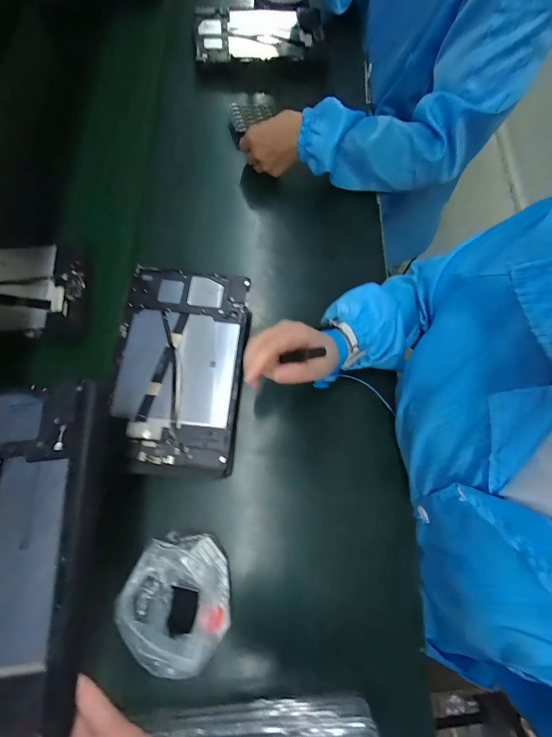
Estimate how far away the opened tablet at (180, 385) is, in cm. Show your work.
Endpoints: (192, 273), (167, 473)
True size ≈ 24.5 cm
Apparent size = sqrt((192 - 167)^2 + (473 - 273)^2) = 202 px
Focal length ≈ 320 px
Distance = focal length * true size / apparent size = 320 * 24.5 / 202 = 38.8 cm
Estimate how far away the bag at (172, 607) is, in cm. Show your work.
Endpoints: (172, 533), (172, 680)
True size ≈ 15.4 cm
Apparent size = 680 - 533 = 147 px
Distance = focal length * true size / apparent size = 320 * 15.4 / 147 = 33.5 cm
